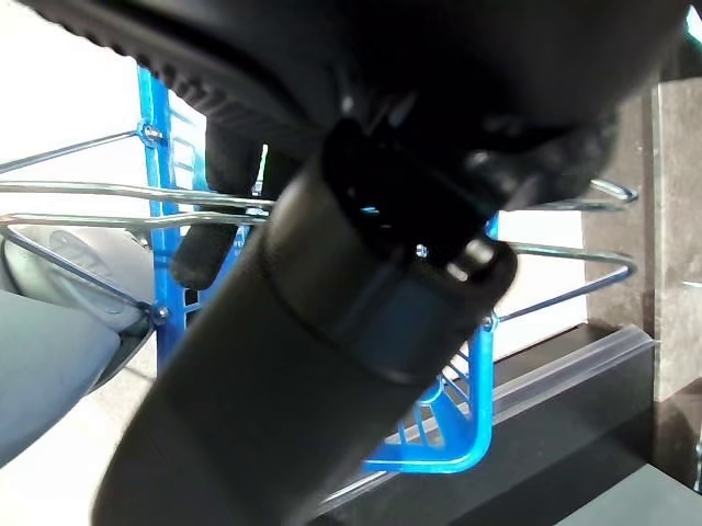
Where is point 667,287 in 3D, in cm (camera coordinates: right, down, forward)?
(55.5, 1.6, 57.7)

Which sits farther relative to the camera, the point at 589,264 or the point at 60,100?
the point at 589,264

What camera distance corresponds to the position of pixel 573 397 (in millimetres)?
552

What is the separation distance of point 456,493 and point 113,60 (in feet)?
2.52

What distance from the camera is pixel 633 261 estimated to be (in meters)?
0.60

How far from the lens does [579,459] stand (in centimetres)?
58.1

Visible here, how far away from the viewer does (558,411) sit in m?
0.55

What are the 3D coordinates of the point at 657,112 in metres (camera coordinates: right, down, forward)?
(0.477, -0.263, 0.507)

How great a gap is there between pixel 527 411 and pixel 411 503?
0.23 metres

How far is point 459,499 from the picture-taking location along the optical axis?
508mm

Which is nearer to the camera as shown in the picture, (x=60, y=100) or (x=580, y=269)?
(x=60, y=100)

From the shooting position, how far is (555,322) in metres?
0.70

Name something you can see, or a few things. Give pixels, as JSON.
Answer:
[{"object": "wire handles", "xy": [88, 219]}]

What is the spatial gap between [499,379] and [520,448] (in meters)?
0.12

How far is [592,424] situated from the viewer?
0.58 metres

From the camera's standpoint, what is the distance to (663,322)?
589 millimetres

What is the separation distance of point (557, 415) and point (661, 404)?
0.892 ft
